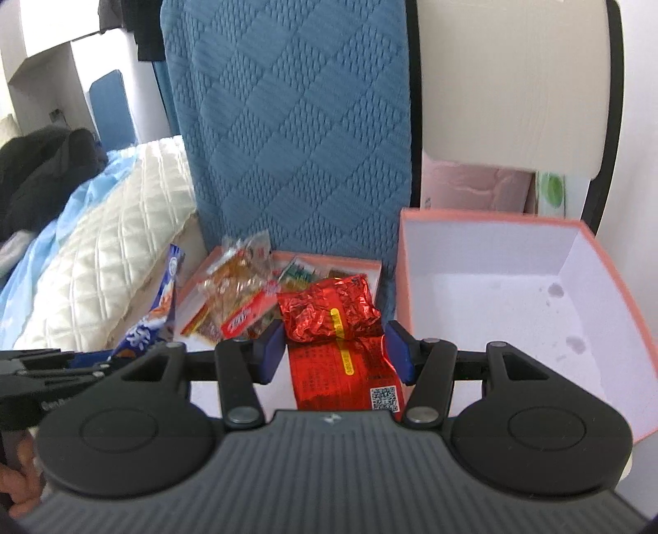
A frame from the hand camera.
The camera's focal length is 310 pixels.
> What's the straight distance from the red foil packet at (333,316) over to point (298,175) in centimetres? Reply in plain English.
Just about 31.2cm.
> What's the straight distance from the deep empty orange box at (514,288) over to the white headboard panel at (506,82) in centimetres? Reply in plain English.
Just about 29.6cm.
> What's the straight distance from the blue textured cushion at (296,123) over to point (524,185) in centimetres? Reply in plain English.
Just about 79.0cm.
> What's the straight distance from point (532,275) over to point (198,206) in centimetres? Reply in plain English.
Just about 55.8cm.
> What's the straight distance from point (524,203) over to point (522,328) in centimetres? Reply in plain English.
Just about 64.5cm.
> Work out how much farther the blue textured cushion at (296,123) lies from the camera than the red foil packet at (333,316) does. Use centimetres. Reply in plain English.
Approximately 22.6cm.
